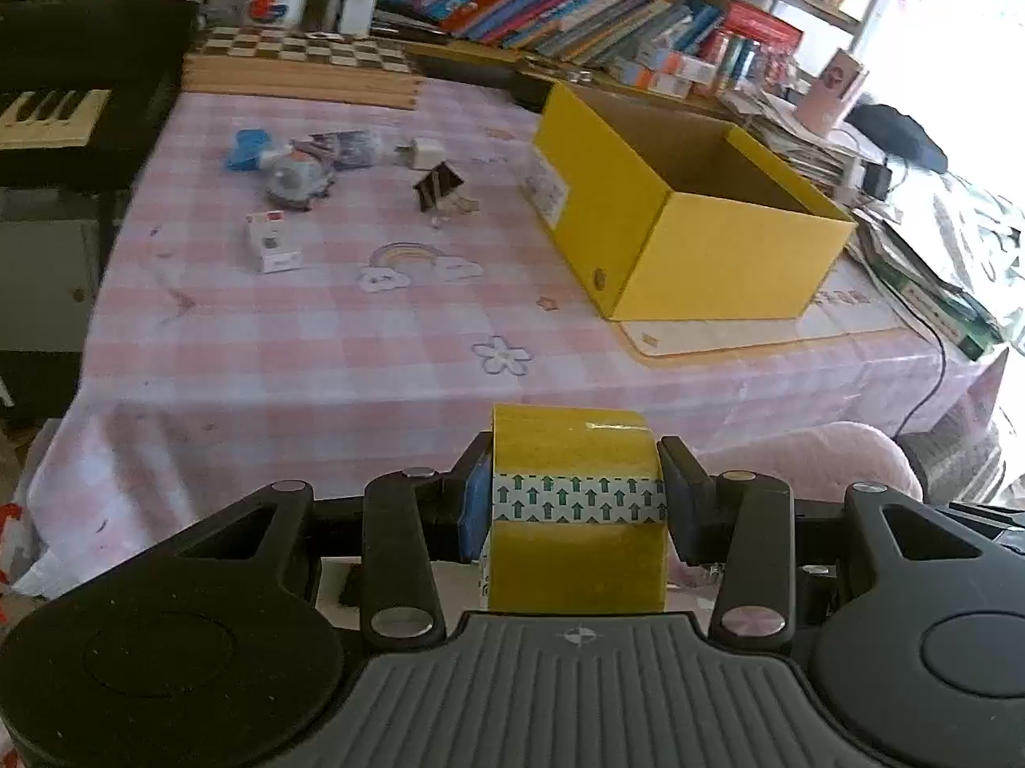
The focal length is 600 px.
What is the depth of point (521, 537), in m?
0.116
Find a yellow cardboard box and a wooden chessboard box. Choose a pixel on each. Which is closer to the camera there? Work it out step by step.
Yellow cardboard box: at (671, 213), depth ≈ 40.4 cm
Wooden chessboard box: at (245, 61), depth ≈ 53.8 cm
Depths: 40.4 < 53.8
Closer to the camera: yellow cardboard box
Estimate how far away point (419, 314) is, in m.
0.389
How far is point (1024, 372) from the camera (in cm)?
171.9
